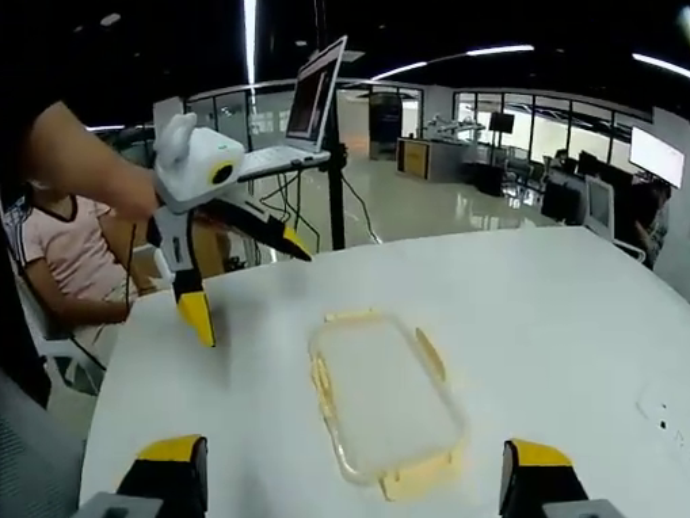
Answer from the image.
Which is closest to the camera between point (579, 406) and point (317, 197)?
Point (579, 406)

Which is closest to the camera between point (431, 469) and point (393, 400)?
Point (431, 469)

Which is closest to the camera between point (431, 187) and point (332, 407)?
Point (332, 407)

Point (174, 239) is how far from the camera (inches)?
8.8 inches

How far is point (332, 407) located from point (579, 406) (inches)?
9.8 inches

